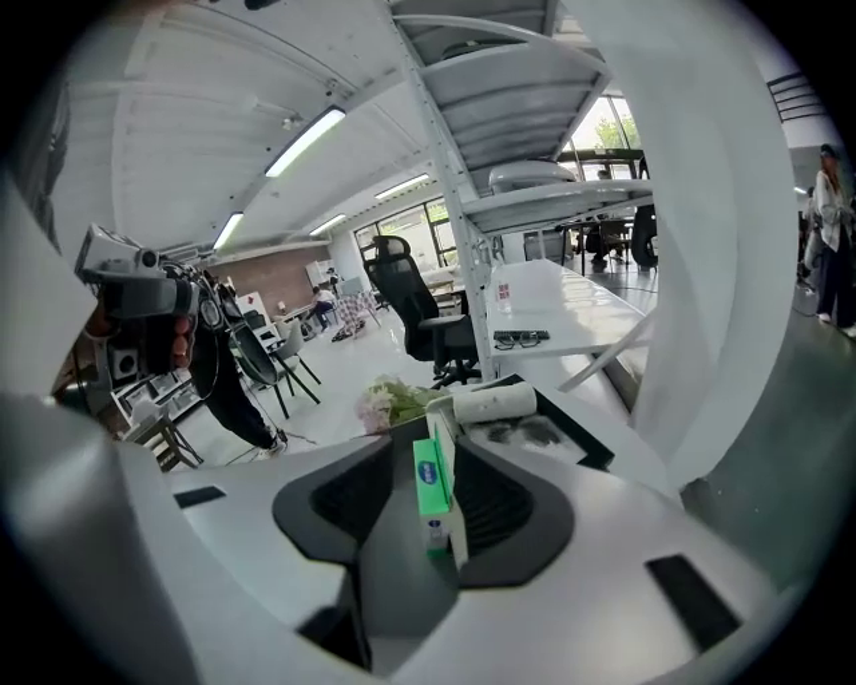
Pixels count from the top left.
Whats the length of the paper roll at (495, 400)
8.5 cm

